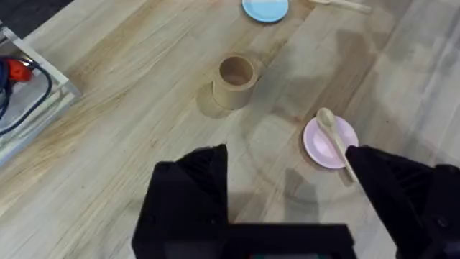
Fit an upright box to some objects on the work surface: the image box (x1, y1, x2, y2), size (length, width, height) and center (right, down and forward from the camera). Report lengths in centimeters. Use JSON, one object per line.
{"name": "wooden cup", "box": [213, 53, 259, 110], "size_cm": [6.0, 5.3, 5.8], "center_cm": [0.6, -6.2, 36.5]}

